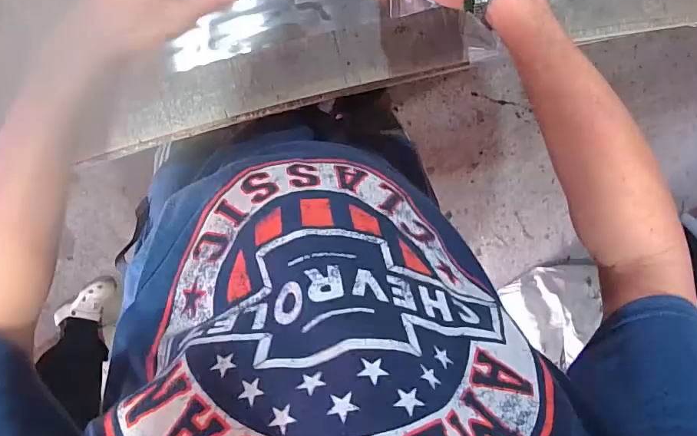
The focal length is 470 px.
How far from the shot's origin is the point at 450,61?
44.1cm

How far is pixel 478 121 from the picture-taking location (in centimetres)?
133.2

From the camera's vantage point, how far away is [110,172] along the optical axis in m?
1.22

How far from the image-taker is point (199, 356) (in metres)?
0.21

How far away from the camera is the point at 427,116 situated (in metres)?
1.31

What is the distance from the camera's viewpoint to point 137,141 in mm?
417

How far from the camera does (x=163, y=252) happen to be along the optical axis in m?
0.33

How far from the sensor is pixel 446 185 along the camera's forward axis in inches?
55.63

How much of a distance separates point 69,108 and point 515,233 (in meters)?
1.48

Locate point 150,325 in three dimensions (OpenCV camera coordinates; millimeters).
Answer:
(-127, 73, 286)

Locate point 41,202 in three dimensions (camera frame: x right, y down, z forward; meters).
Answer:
(-0.200, -0.008, 0.263)

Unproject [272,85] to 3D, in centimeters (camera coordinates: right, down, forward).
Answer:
(-6.7, -12.1, 41.6)

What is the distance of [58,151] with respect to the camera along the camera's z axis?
0.26 metres

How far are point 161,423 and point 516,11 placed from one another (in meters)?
0.33
